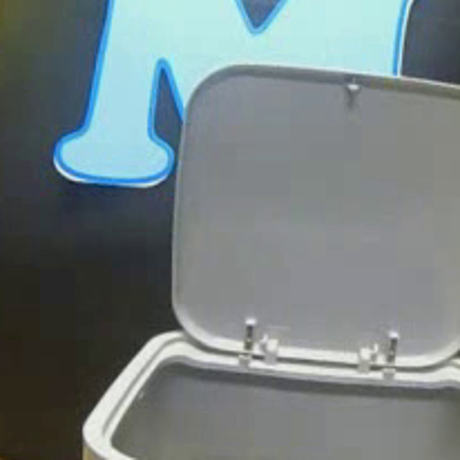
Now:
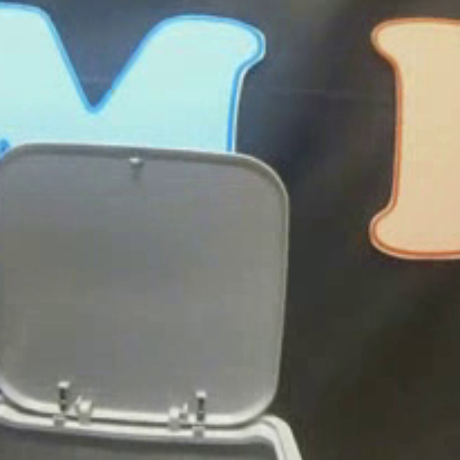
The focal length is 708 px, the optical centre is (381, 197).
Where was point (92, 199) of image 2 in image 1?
[303, 125]
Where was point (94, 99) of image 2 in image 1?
[257, 21]
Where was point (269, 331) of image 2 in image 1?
out of view
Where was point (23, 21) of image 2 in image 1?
out of view
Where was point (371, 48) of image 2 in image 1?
out of view
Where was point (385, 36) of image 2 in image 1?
out of view
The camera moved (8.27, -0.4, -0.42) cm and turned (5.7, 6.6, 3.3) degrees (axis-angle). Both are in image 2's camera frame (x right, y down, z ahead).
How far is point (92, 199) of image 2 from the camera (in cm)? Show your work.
Match in image 1: (303, 125)
Lens distortion: too large to triangulate
Depth by eye ≈ 41.0 cm
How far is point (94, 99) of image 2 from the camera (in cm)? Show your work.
Match in image 1: (257, 21)
Lens distortion: too large to triangulate
Depth by eye ≈ 67.5 cm
